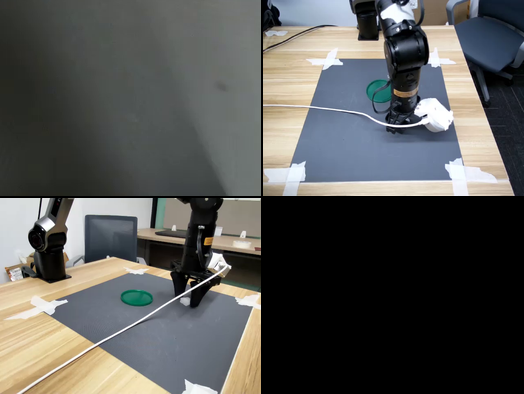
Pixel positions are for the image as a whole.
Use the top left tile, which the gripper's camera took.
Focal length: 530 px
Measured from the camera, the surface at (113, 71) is 3.3 inches away.
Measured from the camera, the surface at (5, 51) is 3.2 inches away.
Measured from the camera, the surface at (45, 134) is 3.5 inches away.
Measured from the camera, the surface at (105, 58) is 3.3 inches away.
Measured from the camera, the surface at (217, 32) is 3.3 inches away.
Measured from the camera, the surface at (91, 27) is 3.2 inches away.
